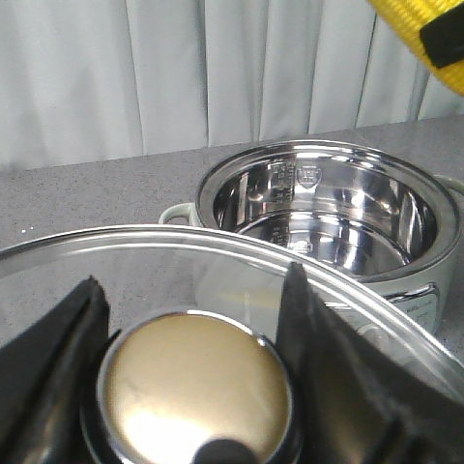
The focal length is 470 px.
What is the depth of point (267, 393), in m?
0.093
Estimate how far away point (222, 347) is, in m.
0.101
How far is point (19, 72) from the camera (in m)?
0.703
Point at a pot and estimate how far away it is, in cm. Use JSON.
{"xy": [350, 207], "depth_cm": 53.0}
